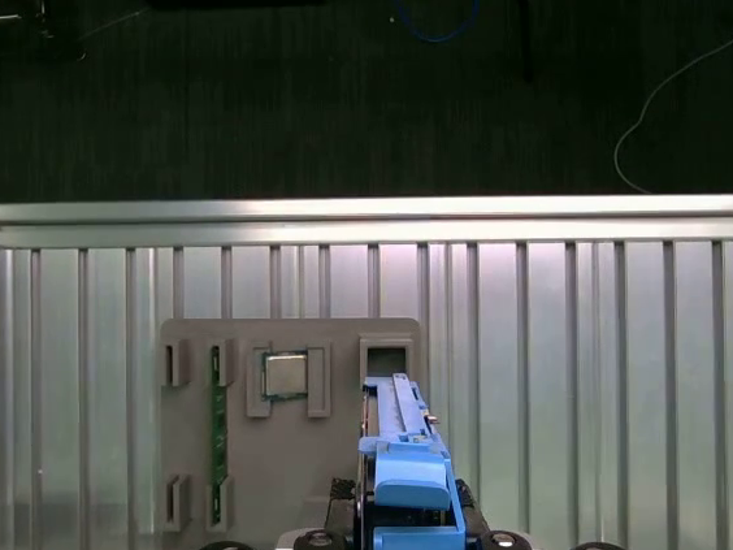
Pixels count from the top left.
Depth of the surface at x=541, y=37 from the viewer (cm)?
About 125.3 cm.
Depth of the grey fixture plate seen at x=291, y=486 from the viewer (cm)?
About 40.1 cm.
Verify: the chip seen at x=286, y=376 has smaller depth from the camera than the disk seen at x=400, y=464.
No.
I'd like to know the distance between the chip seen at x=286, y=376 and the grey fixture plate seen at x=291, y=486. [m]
About 0.089 m.
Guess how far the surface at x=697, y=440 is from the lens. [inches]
About 16.0 in.
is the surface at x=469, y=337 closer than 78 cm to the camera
Yes.
